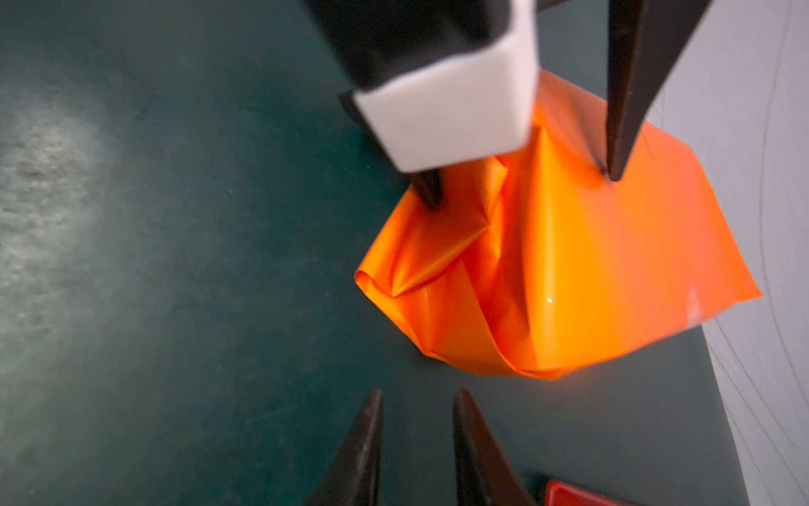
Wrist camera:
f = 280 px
> If the gripper moves 2 cm in the direction it points, is it still short of the wrapping paper at (569, 272), or not? Format: JSON
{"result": true}
> How far do the fingertips need to slide left or right to match up with the wrapping paper at (569, 272) (cm)? Format: JSON Count left as positive.
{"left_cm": -6}
> What up/down adjustment of the end effector, in its own frame, centers it on the wrapping paper at (569, 272) (cm)? Format: JSON Use signs: + is up.
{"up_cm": 3}
